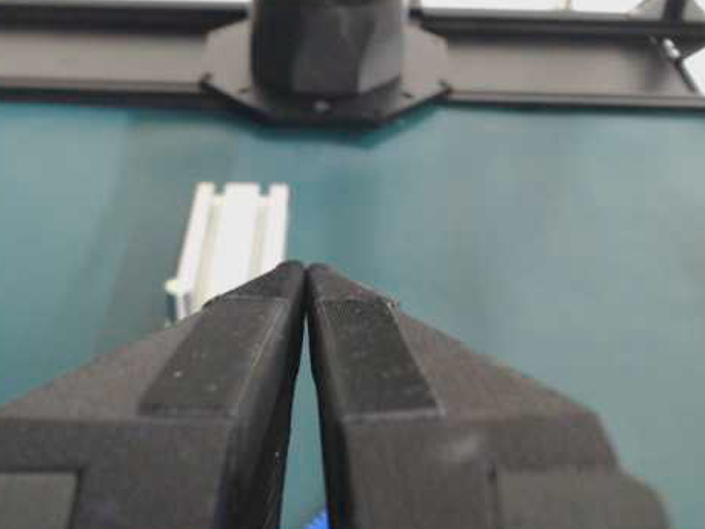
Q: Check whether the spot at pixel [678, 33] lies at a greater depth than the spot at pixel [534, 146]. Reply YES or NO.
A: YES
Q: In the actual world, the spot at pixel [267, 79] is how far from the spot at pixel [534, 146]?
A: around 23.0 cm
Q: How far does the spot at pixel [390, 502] lie from the point of view of this shot?
A: around 8.9 cm
Q: does the spot at pixel [545, 291] exceed 150 cm in distance from the camera
Reply YES or NO.
A: NO
Q: Would you say the spot at pixel [650, 143] sits under 200 cm away from the camera? Reply YES or NO.
A: YES
Q: Depth-wise, which is further back, the spot at pixel [267, 79] or the spot at pixel [36, 262]?
A: the spot at pixel [267, 79]
Q: What's the length of the vector from the spot at pixel [390, 502] to the spot at pixel [678, 33]?
A: around 99.4 cm
